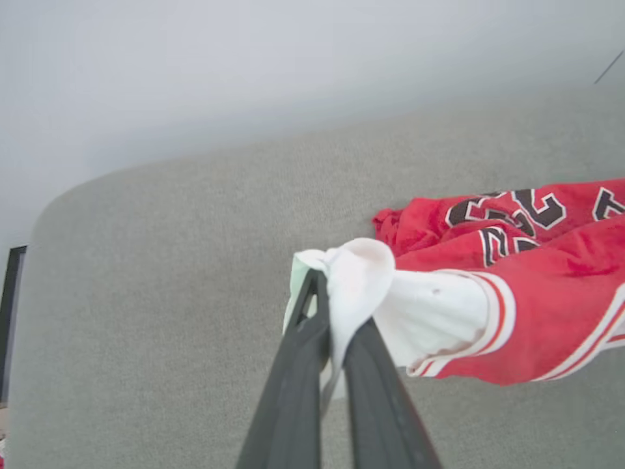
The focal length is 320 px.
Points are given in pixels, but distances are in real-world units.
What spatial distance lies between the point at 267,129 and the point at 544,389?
0.511m

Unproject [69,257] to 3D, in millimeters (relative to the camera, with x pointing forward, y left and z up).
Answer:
(387, 286, -27)

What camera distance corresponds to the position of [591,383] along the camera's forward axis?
0.926 ft

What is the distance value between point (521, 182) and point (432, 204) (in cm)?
12.9

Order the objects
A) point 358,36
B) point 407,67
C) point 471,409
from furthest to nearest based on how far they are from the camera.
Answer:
1. point 407,67
2. point 358,36
3. point 471,409

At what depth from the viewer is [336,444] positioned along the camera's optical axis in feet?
0.919

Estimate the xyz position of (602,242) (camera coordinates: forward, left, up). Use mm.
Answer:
(180, -177, -5)

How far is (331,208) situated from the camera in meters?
0.372

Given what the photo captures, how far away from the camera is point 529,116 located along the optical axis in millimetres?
417

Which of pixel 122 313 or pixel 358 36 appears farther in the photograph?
pixel 358 36

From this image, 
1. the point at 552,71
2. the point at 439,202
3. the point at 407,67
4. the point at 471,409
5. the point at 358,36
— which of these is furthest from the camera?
the point at 552,71

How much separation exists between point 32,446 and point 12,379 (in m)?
0.074

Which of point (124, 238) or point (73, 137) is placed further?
point (73, 137)

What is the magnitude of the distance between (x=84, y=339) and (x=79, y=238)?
4.98 inches

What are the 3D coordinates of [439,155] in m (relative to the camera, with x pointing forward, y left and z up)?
(0.394, -0.162, 0.100)

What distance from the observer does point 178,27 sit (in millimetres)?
376

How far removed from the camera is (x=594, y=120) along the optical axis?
0.409 meters

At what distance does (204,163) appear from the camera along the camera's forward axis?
0.425 m

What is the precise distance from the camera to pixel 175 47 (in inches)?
15.58

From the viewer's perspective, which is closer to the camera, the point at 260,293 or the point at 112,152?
the point at 260,293

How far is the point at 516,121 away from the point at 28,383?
650 mm

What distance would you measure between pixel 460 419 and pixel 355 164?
11.51 inches

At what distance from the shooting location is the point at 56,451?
0.986ft
